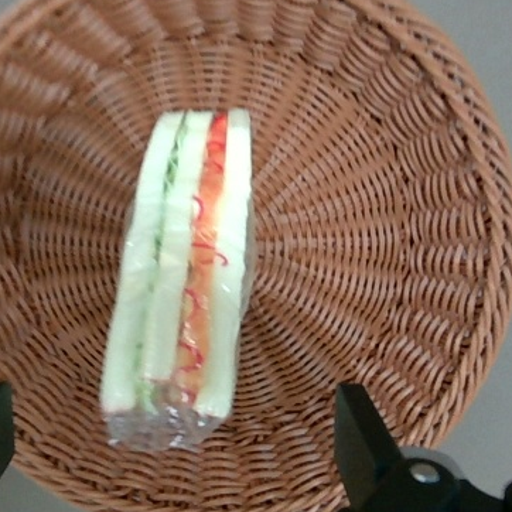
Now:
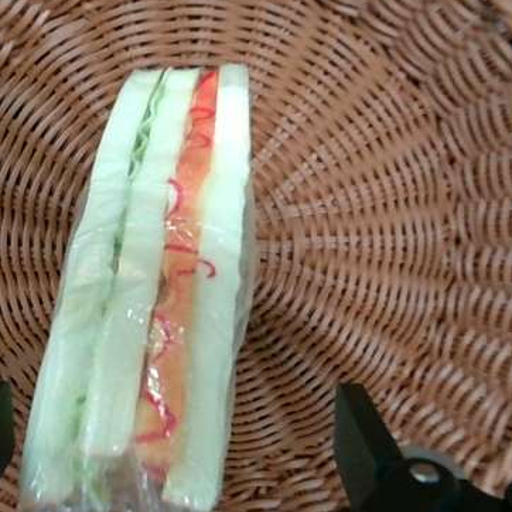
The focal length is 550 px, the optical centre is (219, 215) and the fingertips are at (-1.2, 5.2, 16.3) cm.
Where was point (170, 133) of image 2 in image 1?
[193, 162]
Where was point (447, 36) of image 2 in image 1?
[398, 88]
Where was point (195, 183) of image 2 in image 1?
[212, 199]
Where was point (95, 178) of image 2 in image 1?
[139, 195]
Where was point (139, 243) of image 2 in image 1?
[173, 242]
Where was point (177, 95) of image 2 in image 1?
[197, 132]
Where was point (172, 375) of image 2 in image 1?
[200, 329]
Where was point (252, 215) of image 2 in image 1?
[253, 222]
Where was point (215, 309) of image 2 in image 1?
[228, 286]
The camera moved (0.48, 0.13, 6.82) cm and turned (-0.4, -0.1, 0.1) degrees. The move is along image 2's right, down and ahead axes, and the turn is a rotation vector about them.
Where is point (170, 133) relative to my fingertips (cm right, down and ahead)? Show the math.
Match in image 1: (193, 162)
Lens distortion: small
With the camera's turn undone = (193, 162) rotated by (0.4, 0.1, -0.1) degrees = (194, 158)
Parallax in y = 158 - 133 = 25 px
Pixels from centre = 158 - 215 = -57 px
Depth = (focal length * move down - pixels from centre * move ahead) / parallax = (550 * 0.13 - (-57) * 6.82) / 25 = (71.5 - (-388.74)) / 25 = 460.24 / 25 = 18.4 cm
Right of the camera = (x - centre x) * depth / focal length = (170 - 219) * 18.4 / 550 = -1.6 cm
Down from the camera = (y - centre y) * depth / focal length = (133 - 215) * 18.4 / 550 = -2.7 cm
From the fingertips = (right, down, depth) - fingertips = (-1.6, -2.7, 18.4) - (-1.2, 5.2, 16.3) = (-0.4, -7.9, 2.1) cm
Is that point where the fingertips would close? no
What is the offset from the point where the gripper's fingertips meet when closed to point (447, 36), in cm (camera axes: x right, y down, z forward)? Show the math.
Match in image 1: (398, 88)
Lens distortion: small
With the camera's turn undone = (398, 88) rotated by (0.4, 0.1, -0.1) degrees = (399, 84)
Parallax in x = 399 - 447 = -48 px
Pixels from centre = 399 - 219 = 180 px
Depth = (focal length * move right - pixels from centre * move ahead) / parallax = (550 * 0.48 - 180 * 6.82) / (-48) = (264 - 1227.6) / (-48) = -963.6 / (-48) = 20.1 cm
Right of the camera = (x - centre x) * depth / focal length = (447 - 219) * 20.1 / 550 = 8.3 cm
Down from the camera = (y - centre y) * depth / focal length = (36 - 215) * 20.1 / 550 = -6.5 cm
From the fingertips = (right, down, depth) - fingertips = (8.3, -6.5, 20.1) - (-1.2, 5.2, 16.3) = (9.5, -11.7, 3.8) cm
Is that point where the fingertips would close? no
